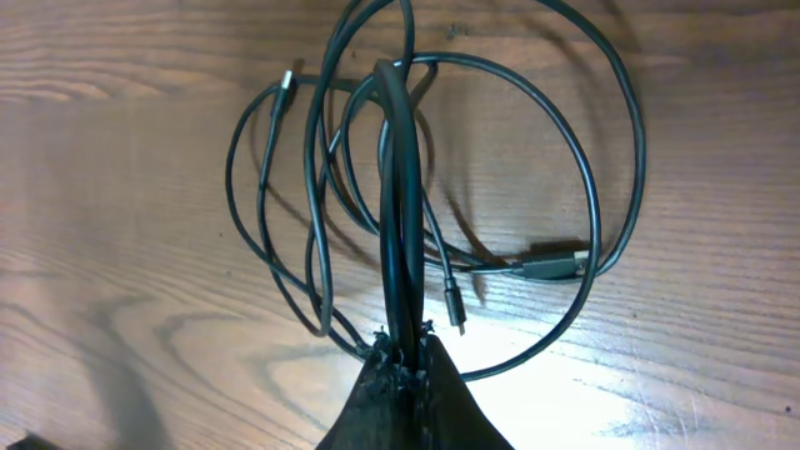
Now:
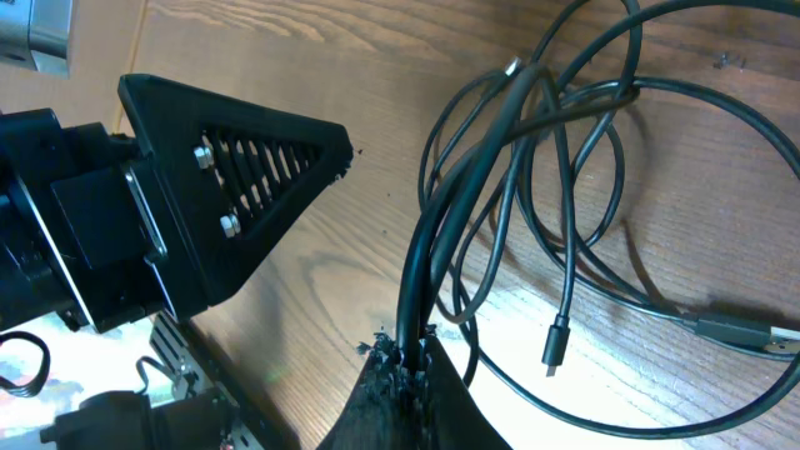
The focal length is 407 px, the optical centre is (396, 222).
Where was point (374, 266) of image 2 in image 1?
[230, 311]
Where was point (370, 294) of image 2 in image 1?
[234, 340]
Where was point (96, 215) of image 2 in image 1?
out of view
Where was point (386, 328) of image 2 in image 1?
[260, 367]
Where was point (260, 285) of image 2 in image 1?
[117, 372]
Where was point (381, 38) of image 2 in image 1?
[165, 80]
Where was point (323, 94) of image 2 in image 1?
[124, 152]
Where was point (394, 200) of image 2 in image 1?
[227, 238]
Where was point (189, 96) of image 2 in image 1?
moved
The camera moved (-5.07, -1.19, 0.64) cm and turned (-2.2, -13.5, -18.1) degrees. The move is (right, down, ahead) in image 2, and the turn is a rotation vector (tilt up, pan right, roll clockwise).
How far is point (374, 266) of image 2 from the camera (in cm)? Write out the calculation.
Same point in image 1: (230, 311)
Lens distortion: small
Without the rotation = (230, 311) rotated by (2.2, 13.5, 18.1) degrees = (318, 252)
Shift in x = 318 - 374 = -56 px
Pixels from centre = 318 - 396 = -78 px
Depth = (focal length * move right - pixels from centre * move ahead) / shift = (407 * (-5.07) - (-78) * 0.64) / (-56) = (-2063.49 - (-49.92)) / (-56) = -2013.57 / (-56) = 36.0 cm
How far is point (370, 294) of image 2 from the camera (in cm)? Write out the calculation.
Same point in image 1: (234, 340)
Lens distortion: small
Without the rotation = (234, 340) rotated by (2.2, 13.5, 18.1) degrees = (313, 279)
Shift in x = 313 - 370 = -57 px
Pixels from centre = 313 - 396 = -83 px
Depth = (focal length * move right - pixels from centre * move ahead) / shift = (407 * (-5.07) - (-83) * 0.64) / (-57) = (-2063.49 - (-53.12)) / (-57) = -2010.37 / (-57) = 35.3 cm
